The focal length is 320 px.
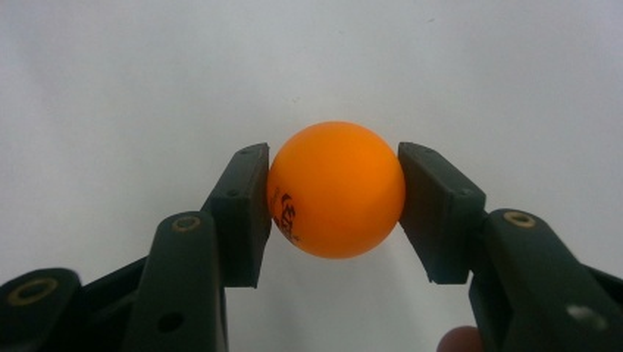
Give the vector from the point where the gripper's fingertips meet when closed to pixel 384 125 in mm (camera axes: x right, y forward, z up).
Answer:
(28, 50, 32)

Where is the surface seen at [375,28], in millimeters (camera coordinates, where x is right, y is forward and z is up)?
(33, 164, 76)

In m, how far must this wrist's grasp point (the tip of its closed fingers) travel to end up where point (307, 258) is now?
0.062

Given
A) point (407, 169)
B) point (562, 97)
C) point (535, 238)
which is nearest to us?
point (535, 238)

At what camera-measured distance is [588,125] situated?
157 millimetres

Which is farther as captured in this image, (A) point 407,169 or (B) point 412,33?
(B) point 412,33

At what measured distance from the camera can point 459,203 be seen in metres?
0.073

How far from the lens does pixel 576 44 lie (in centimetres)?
15.9

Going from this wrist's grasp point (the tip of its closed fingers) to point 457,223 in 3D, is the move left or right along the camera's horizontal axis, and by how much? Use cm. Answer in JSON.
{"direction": "right", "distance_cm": 2.6}

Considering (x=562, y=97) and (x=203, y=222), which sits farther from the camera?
(x=562, y=97)

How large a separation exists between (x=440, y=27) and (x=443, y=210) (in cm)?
12.6

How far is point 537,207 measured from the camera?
0.157 meters

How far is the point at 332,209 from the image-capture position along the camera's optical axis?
8.0cm

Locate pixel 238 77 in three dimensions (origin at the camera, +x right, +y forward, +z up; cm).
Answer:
(-3.8, 16.7, 5.2)

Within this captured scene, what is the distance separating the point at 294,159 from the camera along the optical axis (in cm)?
8.6

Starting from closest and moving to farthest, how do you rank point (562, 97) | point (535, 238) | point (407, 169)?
point (535, 238) → point (407, 169) → point (562, 97)

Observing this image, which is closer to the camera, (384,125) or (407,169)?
(407,169)

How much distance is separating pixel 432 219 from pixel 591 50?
0.503ft

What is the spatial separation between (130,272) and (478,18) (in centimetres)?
18.5

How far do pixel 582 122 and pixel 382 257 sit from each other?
12.0 cm

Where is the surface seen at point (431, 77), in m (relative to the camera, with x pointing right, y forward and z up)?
(0.061, 0.162, 0.050)

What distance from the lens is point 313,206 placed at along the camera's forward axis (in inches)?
3.18

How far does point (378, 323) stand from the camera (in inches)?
6.25

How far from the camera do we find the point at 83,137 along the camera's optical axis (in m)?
0.170

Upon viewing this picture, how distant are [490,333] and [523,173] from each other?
0.397 ft

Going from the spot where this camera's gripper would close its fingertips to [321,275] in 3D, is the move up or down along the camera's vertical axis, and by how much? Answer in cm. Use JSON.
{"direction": "down", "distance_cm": 4.4}

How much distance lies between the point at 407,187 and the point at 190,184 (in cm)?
11.6
